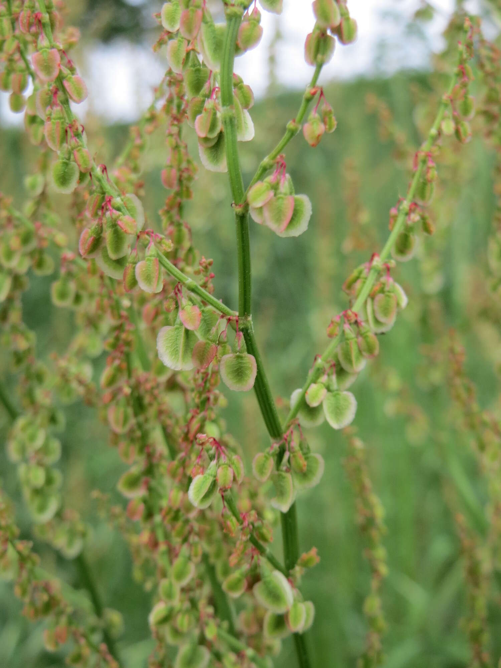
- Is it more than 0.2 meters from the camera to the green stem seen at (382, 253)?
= No.
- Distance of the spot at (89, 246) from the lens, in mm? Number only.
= 88
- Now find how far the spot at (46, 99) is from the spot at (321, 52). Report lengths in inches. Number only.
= 1.0
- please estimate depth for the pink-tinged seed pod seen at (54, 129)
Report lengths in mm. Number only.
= 88
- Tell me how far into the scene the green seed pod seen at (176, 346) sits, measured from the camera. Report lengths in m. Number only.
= 0.089
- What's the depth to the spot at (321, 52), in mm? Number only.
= 86
